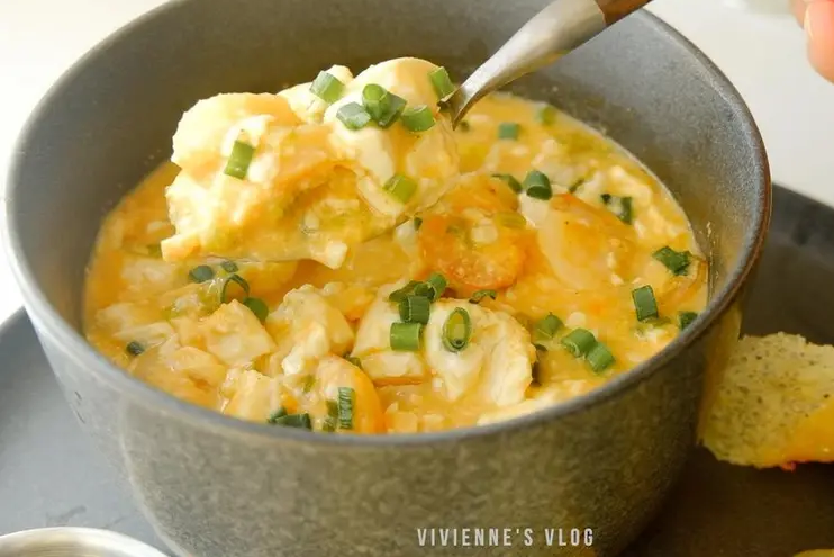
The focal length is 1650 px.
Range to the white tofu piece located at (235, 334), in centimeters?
33.1

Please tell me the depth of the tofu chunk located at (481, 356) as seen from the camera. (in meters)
0.329

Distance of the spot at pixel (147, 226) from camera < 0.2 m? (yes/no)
no

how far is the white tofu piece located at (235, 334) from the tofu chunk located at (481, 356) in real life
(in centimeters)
5.0

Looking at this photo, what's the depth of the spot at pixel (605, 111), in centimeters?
39.4

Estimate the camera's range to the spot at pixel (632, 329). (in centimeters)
34.9

